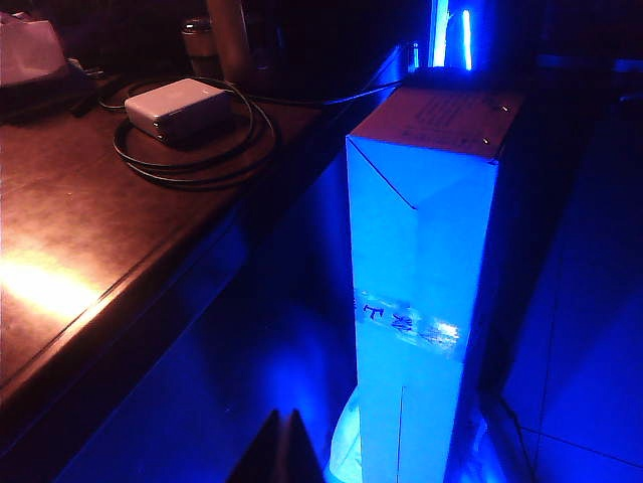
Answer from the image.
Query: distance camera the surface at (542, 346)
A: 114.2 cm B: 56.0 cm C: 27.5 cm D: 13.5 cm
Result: A: 114.2 cm
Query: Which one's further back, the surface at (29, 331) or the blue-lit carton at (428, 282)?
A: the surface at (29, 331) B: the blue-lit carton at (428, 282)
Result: B: the blue-lit carton at (428, 282)
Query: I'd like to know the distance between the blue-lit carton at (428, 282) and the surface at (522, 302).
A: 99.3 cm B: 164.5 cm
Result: A: 99.3 cm
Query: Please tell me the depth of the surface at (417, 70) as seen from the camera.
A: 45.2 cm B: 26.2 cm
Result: A: 45.2 cm
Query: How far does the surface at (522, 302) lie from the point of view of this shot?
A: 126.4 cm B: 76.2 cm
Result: A: 126.4 cm
